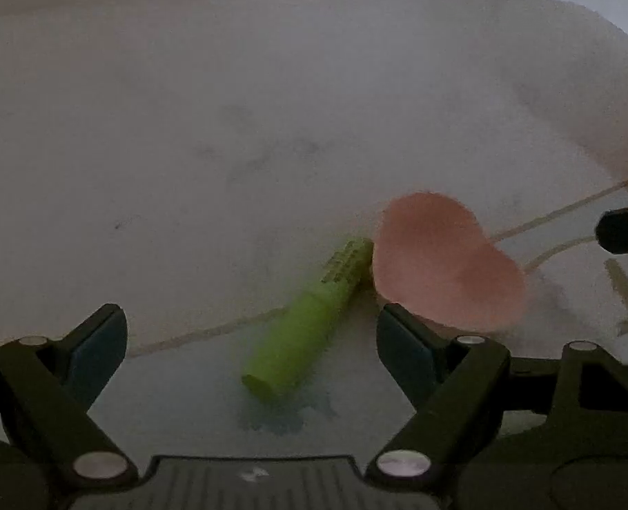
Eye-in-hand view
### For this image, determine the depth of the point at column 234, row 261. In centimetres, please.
22.0 cm.

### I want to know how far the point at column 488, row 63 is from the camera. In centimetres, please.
38.5 cm.

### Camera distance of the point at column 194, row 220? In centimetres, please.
23.0 cm.

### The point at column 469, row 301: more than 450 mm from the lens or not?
No.

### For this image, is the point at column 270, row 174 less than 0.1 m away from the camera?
No.

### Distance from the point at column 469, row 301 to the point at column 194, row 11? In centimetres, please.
29.8 cm.

